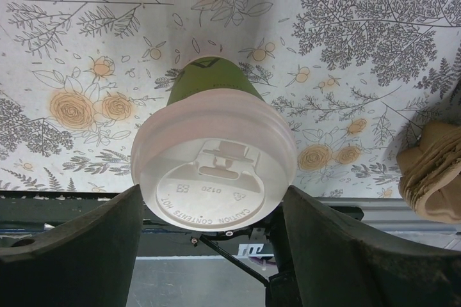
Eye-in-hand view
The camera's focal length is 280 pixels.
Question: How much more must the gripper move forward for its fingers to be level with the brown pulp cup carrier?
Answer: 0.076 meters

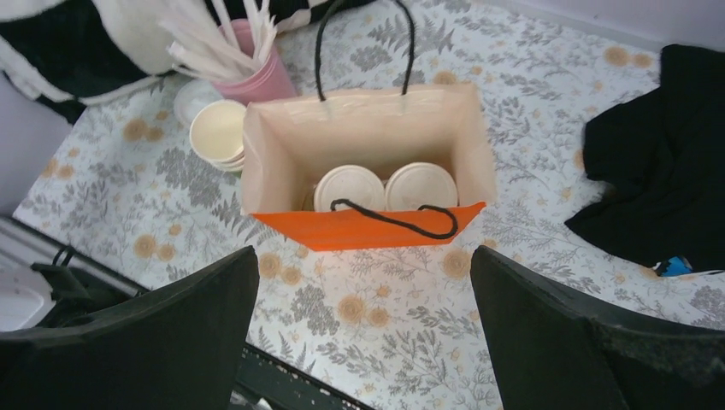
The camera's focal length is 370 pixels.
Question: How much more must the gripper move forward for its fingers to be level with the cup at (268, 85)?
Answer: 0.386 meters

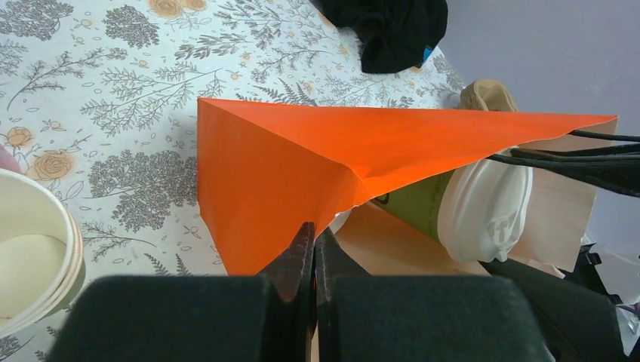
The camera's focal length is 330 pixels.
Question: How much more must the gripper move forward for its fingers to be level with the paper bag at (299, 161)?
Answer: 0.026 meters

